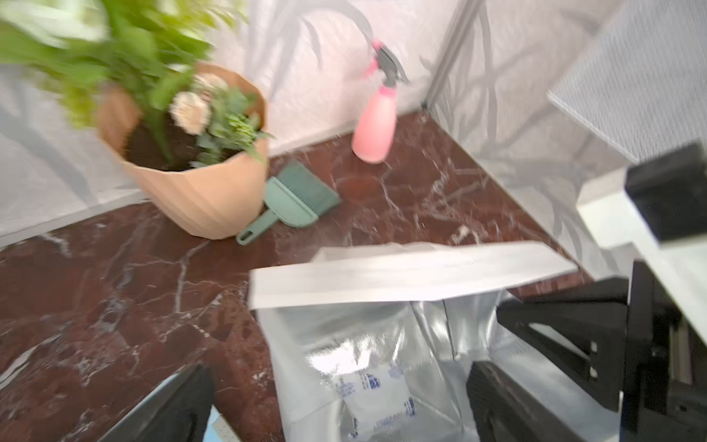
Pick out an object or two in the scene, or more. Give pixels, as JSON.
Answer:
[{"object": "ice pack", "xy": [376, 401]}]

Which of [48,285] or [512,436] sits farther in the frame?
[48,285]

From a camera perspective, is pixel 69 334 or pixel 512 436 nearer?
pixel 512 436

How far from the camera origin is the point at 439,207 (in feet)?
1.915

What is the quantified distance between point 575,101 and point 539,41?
0.169 metres

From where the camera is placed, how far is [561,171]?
61.2 centimetres

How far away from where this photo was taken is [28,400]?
295mm

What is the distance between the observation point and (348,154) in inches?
24.00

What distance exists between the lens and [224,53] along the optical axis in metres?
0.411

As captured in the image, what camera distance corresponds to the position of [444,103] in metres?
0.784

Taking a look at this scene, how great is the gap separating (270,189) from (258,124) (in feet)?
0.573

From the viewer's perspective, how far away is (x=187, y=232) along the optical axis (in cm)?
42.9

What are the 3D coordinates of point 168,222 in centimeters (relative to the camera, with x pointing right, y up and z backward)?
(-31.6, -0.2, -44.2)

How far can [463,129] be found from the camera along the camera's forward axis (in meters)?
0.765

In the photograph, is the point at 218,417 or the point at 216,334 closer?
the point at 218,417

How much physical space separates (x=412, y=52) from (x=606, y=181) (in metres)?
0.615

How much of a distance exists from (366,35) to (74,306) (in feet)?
2.120

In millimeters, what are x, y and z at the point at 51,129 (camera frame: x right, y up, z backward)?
(-413, 116, -345)
